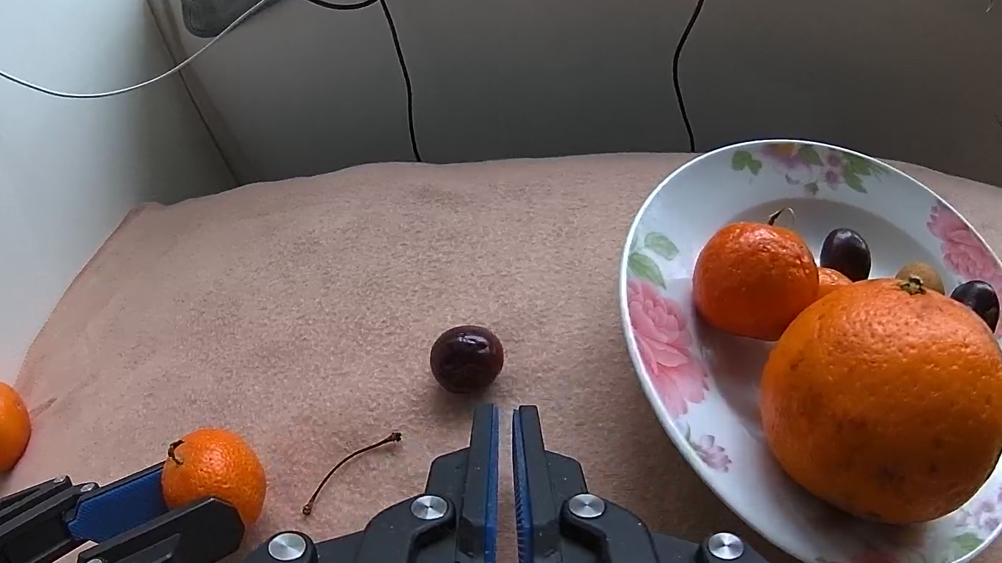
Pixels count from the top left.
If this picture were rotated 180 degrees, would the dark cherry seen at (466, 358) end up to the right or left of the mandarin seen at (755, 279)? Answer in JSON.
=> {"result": "right"}
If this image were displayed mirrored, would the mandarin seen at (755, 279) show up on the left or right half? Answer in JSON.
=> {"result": "left"}
